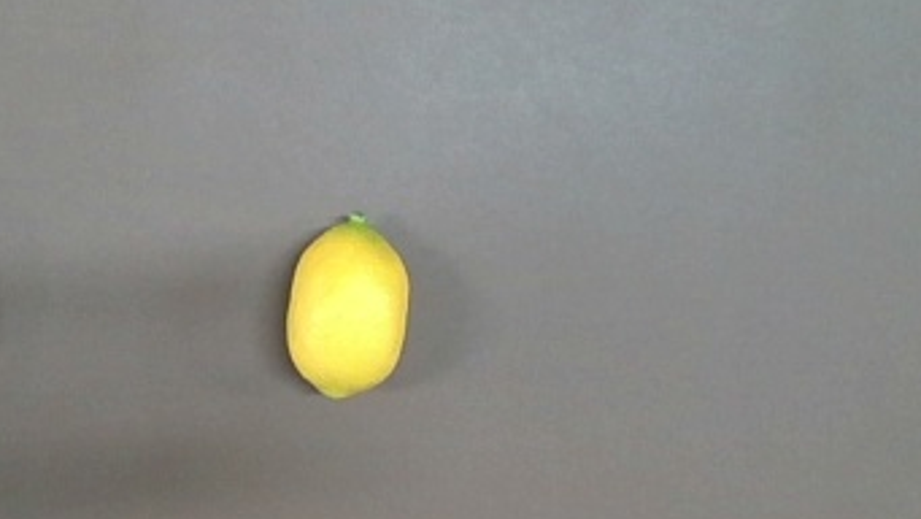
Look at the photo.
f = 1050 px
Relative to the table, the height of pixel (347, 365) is 6cm.
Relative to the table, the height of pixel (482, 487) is 0cm.
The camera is 57cm above the table.
